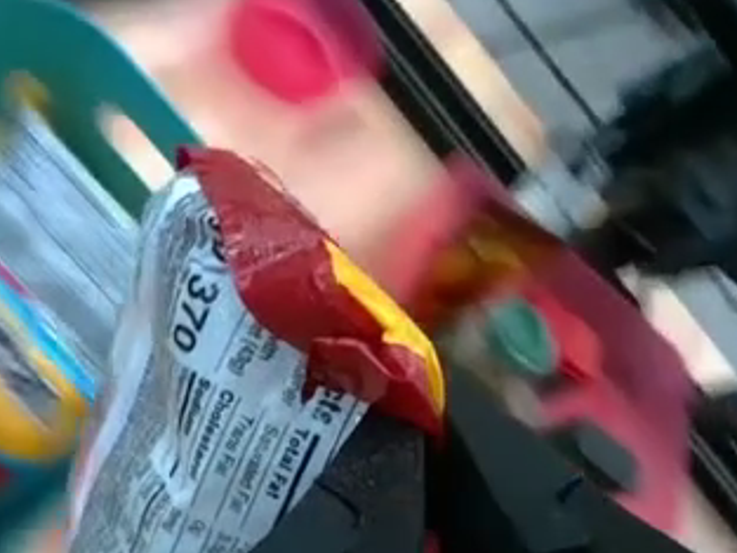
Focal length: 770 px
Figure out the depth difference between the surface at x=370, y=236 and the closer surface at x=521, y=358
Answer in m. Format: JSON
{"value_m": 0.132}
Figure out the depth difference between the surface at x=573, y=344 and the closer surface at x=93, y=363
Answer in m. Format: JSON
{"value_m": 0.184}
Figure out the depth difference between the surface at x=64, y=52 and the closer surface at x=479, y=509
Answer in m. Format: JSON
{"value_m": 0.252}
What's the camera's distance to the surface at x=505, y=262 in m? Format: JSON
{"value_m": 0.472}
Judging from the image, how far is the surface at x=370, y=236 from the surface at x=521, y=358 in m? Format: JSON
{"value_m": 0.171}
